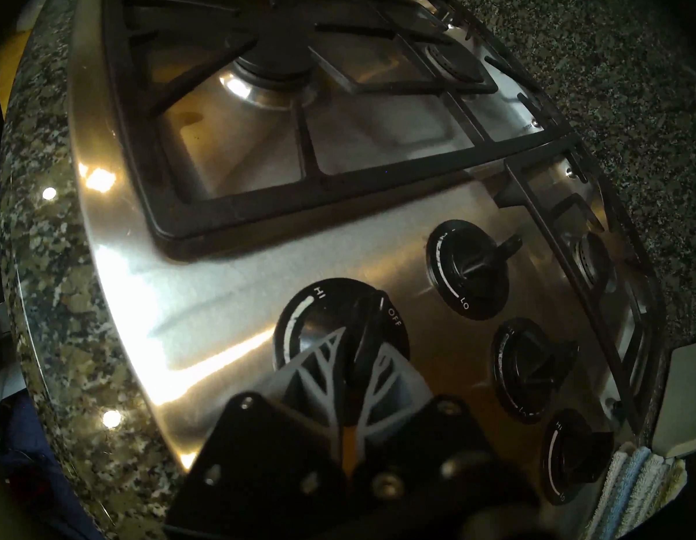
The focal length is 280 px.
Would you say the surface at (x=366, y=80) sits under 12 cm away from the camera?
Nope.
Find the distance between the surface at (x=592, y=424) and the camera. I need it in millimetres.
Roughly 184 mm.
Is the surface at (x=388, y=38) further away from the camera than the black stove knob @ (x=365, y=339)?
Yep.
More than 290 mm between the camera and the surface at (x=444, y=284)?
Nope.
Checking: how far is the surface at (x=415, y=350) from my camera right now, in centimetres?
Roughly 14.8 cm.
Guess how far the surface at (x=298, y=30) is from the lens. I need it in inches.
Roughly 7.6 in.
